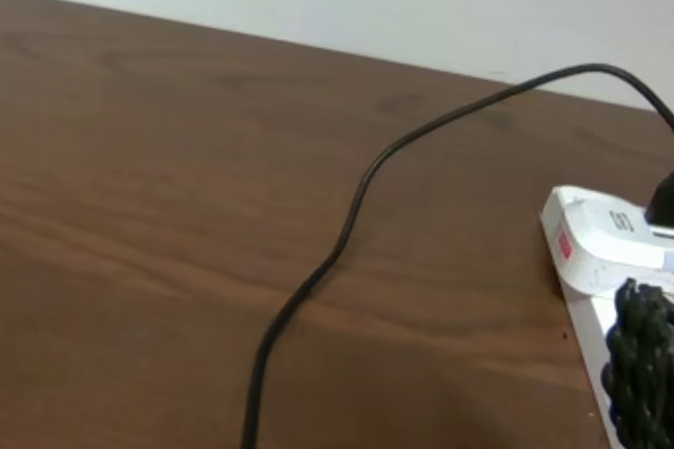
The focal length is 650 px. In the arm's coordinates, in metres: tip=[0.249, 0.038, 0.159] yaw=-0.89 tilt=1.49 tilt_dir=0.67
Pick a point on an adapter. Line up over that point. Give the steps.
Adapter: pixel (625, 239)
Going straight down, the gripper lands: below the image
Offset right in the image: about 0.188 m
Offset up in the image: about 0.186 m
Image right, in the arm's axes = (cos(yaw), sin(yaw)) = (cos(-0.89), sin(-0.89)) = (0.629, -0.777)
Image up, in the arm's axes = (-sin(yaw), cos(yaw)) = (0.777, 0.629)
Move = offset right * image right + offset up * image up = 0.188 * (0.629, -0.777) + 0.186 * (0.777, 0.629) = (0.263, -0.029) m
Target = tip + move = (0.249, 0.038) + (0.263, -0.029) = (0.512, 0.009) m
Distance to move = sqrt(0.263^2 + (-0.029)^2) = 0.265 m
Lined up to begin with (within 0.02 m)? 0.265 >= 0.02, so no
